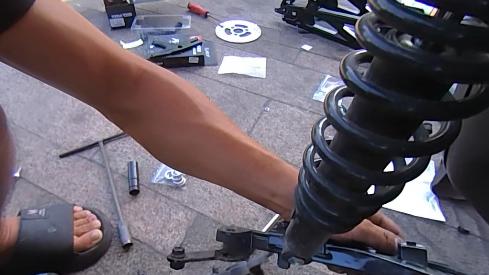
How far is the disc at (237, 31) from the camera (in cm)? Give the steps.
Edge pixels: (214, 31), (261, 31)
Physical size across the view ≈ 18.3 cm
Apparent size = 261 - 214 = 47 px
Focal length ≈ 280 px
Distance from the camera = focal length × physical size / apparent size = 280 × 18.3 / 47 = 109.0 cm
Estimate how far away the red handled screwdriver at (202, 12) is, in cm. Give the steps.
Edge pixels: (187, 7), (221, 21)
Physical size across the view ≈ 15.2 cm
Apparent size = √((221 - 187)² + (21 - 7)²) = 37 px
Distance from the camera = focal length × physical size / apparent size = 280 × 15.2 / 37 = 115.0 cm
